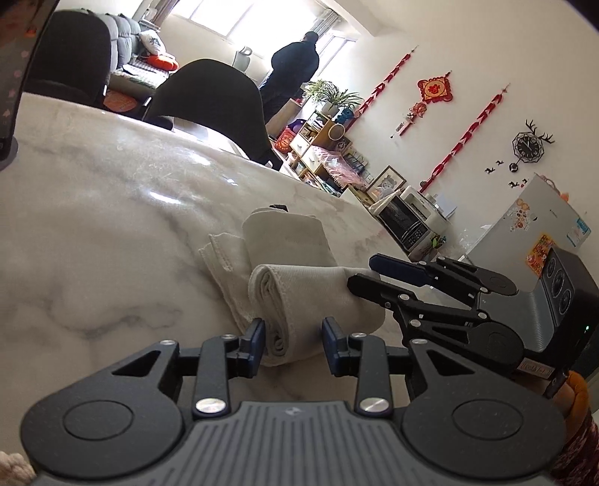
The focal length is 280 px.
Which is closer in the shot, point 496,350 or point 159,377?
point 159,377

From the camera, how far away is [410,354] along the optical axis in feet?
0.313

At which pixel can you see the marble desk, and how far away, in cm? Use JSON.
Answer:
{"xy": [94, 243], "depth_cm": 14.7}

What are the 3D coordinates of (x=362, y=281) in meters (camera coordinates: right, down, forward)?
(0.054, 0.018, 0.212)

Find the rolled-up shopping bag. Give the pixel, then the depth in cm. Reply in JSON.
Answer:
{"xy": [300, 292], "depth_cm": 17.5}

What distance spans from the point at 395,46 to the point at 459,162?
6.715ft

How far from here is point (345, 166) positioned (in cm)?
299.4

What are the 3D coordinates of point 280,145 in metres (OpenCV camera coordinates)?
(-0.186, -1.606, 3.747)

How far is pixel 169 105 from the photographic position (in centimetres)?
78.6

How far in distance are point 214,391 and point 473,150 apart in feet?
9.082

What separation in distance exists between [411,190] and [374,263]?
2196mm

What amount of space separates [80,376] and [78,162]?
0.188m

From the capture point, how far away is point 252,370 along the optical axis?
0.361 feet

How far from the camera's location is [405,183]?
8.355 feet

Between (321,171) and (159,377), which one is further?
(321,171)

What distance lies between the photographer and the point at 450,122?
2.197 metres

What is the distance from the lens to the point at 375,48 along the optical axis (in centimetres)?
298.3

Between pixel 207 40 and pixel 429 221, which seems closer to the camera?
pixel 429 221

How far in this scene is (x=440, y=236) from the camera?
2142 mm
